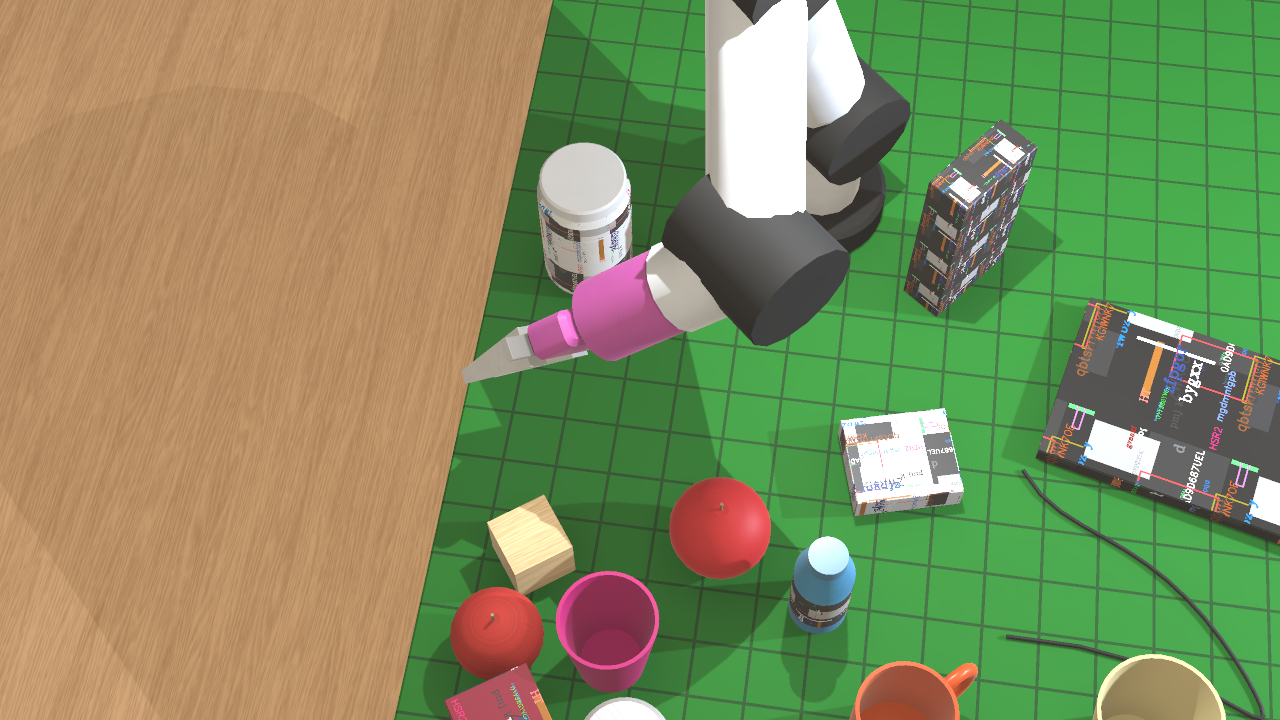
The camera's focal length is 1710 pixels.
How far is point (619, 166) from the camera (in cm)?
139.1
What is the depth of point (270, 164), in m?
2.585
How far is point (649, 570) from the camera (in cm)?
136.5
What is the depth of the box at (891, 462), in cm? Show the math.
Real size ≈ 9.0 cm
Edge pixels: (845, 468), (955, 455)
Apparent size = √((955 − 845)² + (468 − 455)²) = 111 px
Depth = focal length × real size / apparent size = 1710 × 9.0 / 111 = 138.6 cm
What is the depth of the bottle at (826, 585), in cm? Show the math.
Real size ≈ 4.4 cm
Edge pixels: (793, 577), (851, 592)
Apparent size = √((851 − 793)² + (592 − 577)²) = 60 px
Depth = focal length × real size / apparent size = 1710 × 4.4 / 60 = 125.4 cm
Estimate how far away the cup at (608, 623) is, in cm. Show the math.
Real size ≈ 8.4 cm
Edge pixels: (581, 578), (640, 675)
Apparent size = √((640 − 581)² + (675 − 578)²) = 114 px
Depth = focal length × real size / apparent size = 1710 × 8.4 / 114 = 126.0 cm
